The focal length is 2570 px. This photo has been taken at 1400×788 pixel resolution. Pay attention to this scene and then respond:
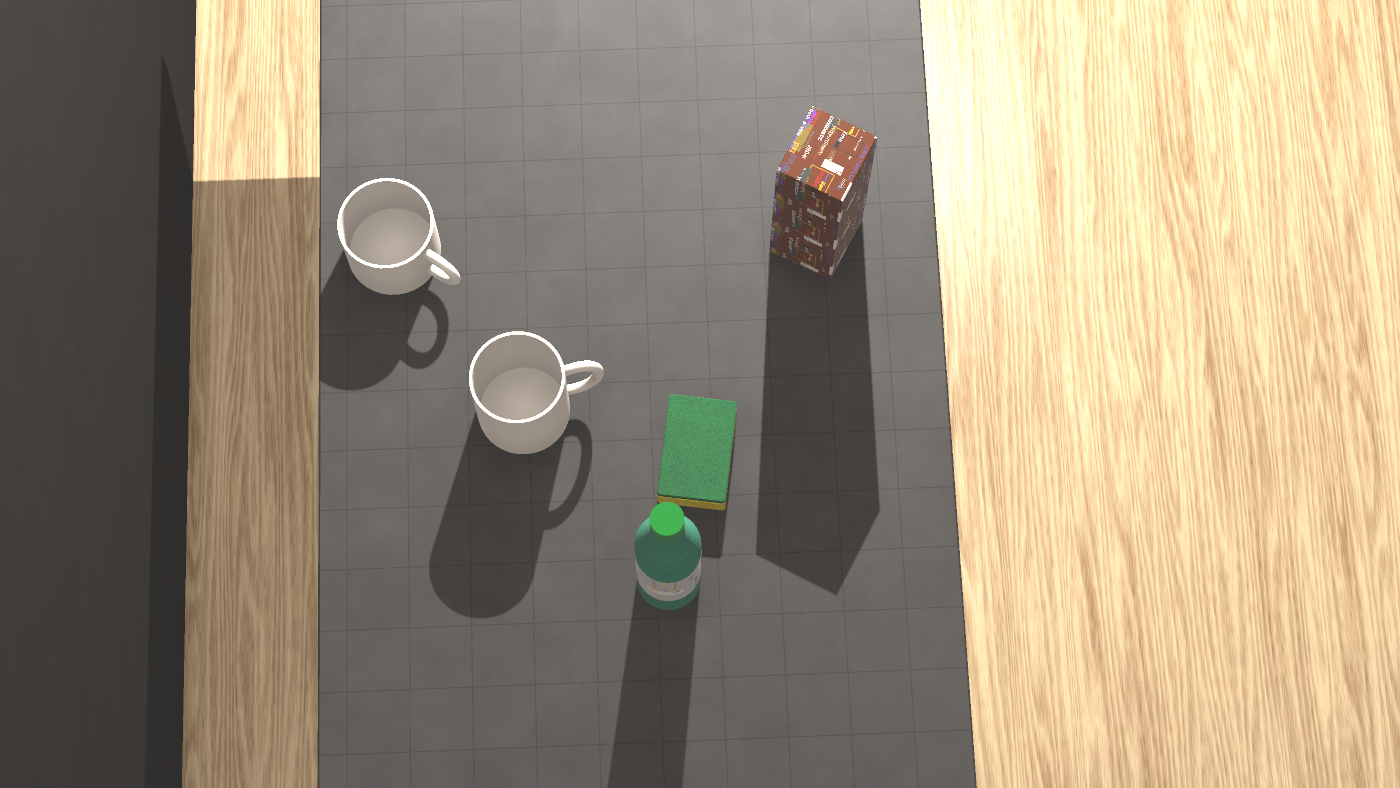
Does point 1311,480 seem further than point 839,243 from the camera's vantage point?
Yes

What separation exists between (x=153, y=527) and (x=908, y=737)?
3.207ft

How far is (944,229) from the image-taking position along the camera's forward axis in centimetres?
322.4

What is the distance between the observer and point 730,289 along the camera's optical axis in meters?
2.51

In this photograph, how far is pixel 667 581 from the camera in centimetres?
230.3

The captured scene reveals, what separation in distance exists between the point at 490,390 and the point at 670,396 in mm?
177

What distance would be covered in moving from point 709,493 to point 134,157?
0.86 m

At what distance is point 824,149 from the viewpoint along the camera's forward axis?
2329 millimetres

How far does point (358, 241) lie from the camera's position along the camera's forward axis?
2.52 meters

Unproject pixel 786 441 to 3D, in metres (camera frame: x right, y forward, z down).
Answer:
(0.083, 2.467, 0.046)

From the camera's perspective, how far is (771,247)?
8.240ft

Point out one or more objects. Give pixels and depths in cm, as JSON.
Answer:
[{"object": "bottle", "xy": [668, 558], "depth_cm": 226.2}, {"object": "mug", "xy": [392, 237], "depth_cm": 252.2}]

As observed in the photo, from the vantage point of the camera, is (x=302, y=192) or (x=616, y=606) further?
(x=302, y=192)

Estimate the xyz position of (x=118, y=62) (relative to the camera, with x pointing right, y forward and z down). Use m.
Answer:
(-0.635, 2.807, -0.362)

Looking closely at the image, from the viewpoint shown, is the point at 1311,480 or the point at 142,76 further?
the point at 1311,480

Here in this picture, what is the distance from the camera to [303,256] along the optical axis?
126.37 inches

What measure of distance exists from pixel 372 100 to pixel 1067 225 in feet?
3.38

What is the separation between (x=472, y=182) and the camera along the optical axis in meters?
2.54
